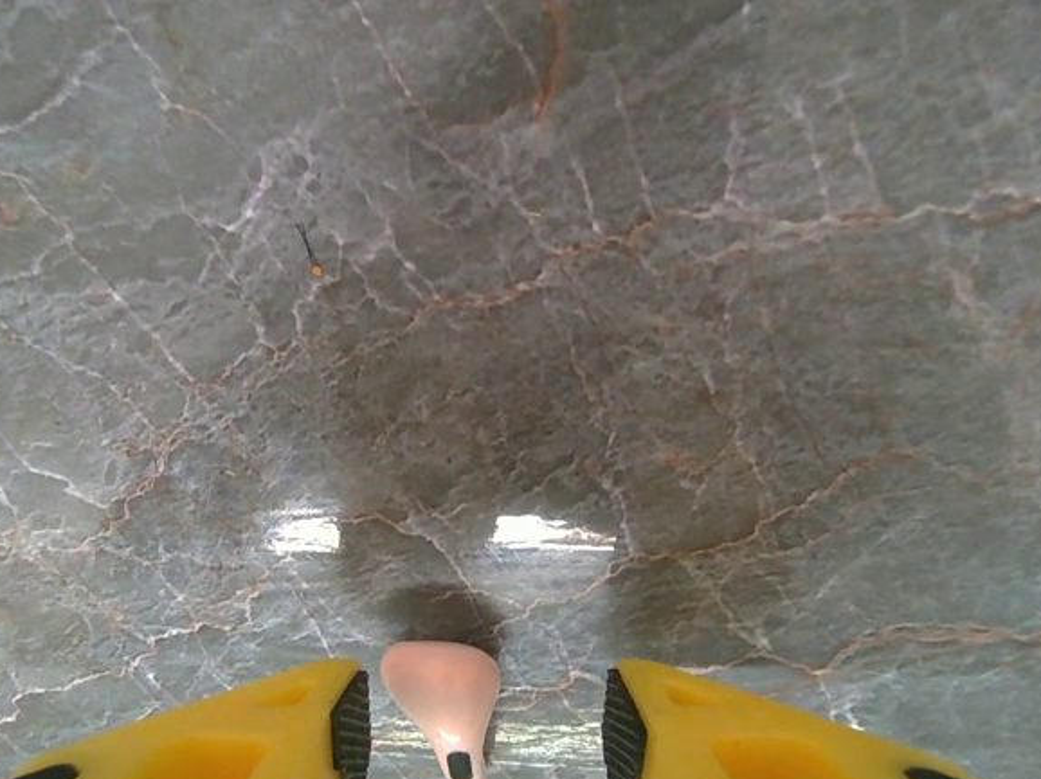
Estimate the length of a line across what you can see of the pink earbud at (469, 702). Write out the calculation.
True span ≈ 1.2 cm
Opposite edges: (422, 733), (500, 683)
Span in the image = √((500 - 422)² + (733 - 683)²) = 93 px
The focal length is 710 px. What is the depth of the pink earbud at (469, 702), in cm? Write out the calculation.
Distance = focal length × true span / span in the image = 710 × 1.2 / 93 = 9.2 cm
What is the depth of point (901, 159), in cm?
6.8
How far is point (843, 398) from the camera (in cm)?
7.9
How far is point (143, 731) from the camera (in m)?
0.07
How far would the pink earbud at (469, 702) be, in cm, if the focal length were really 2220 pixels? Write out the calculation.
Distance = focal length × true span / span in the image = 2220 × 1.2 / 93 = 28.6 cm
